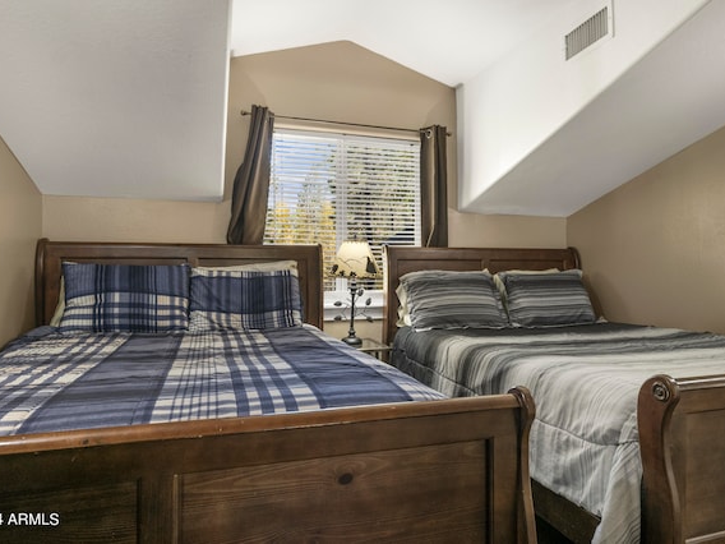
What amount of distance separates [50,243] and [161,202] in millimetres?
611

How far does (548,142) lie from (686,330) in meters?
1.37

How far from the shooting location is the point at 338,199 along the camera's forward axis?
345 cm

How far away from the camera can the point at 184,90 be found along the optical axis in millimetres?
2365

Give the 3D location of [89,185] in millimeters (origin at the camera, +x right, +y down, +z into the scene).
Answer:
(-1496, -473, 2875)

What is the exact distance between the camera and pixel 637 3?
7.43 ft

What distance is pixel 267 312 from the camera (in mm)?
2677

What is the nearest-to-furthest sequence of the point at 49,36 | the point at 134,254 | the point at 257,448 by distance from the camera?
the point at 257,448, the point at 49,36, the point at 134,254

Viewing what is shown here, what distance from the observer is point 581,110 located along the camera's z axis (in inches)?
104

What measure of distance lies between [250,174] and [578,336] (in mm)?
2071

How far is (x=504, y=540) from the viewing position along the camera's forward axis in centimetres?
109

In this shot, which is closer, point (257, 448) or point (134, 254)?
point (257, 448)

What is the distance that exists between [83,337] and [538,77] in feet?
8.87

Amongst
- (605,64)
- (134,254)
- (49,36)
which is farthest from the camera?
(134,254)

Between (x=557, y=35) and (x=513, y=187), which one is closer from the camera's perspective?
(x=557, y=35)

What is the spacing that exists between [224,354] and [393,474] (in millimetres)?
1062

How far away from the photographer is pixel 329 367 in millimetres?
1632

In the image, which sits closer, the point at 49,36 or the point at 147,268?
the point at 49,36

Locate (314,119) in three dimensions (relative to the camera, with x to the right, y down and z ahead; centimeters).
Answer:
(-31, -99, 336)

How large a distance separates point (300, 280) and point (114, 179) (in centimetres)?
117

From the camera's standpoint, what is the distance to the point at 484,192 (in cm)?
340

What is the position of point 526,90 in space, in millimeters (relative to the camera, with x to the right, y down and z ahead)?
(965, -1069, 3002)

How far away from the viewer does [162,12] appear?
77.4 inches
